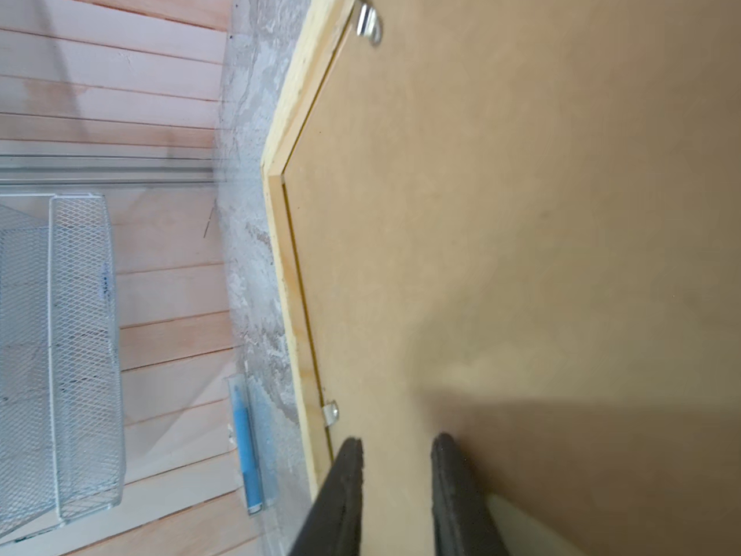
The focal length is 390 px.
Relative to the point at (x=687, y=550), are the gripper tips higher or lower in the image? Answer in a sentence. In the image, the gripper tips appear higher than the point at (x=687, y=550).
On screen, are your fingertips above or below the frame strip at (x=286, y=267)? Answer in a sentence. In the photo, the fingertips are below the frame strip at (x=286, y=267).
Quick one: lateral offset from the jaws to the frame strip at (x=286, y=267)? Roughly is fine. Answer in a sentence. The lateral shift required before the jaws line up with the frame strip at (x=286, y=267) is 5 centimeters left.
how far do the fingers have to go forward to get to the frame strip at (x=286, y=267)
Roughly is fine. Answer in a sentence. Moving straight along its axis, the tool tip reaches the level of the frame strip at (x=286, y=267) after 10 centimeters.
